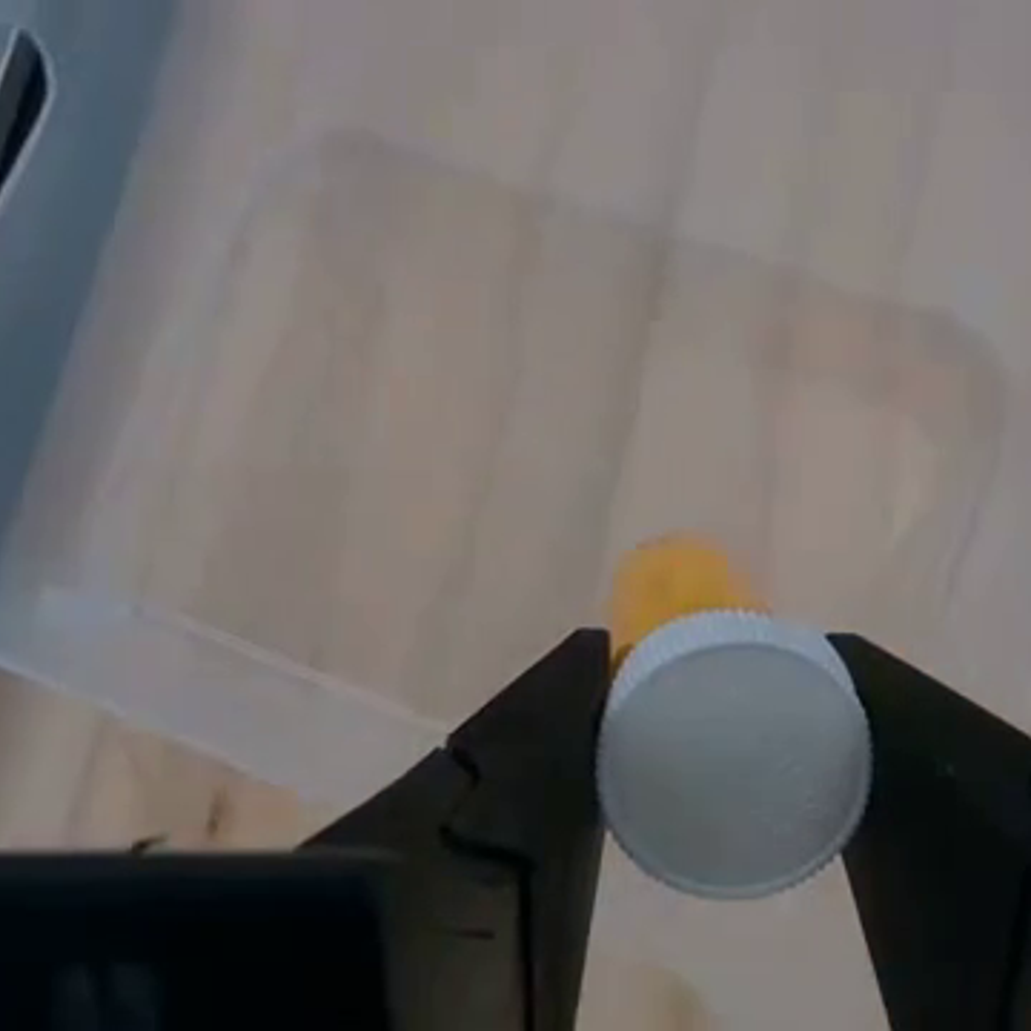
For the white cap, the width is 25 mm.
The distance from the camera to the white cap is 85 mm.
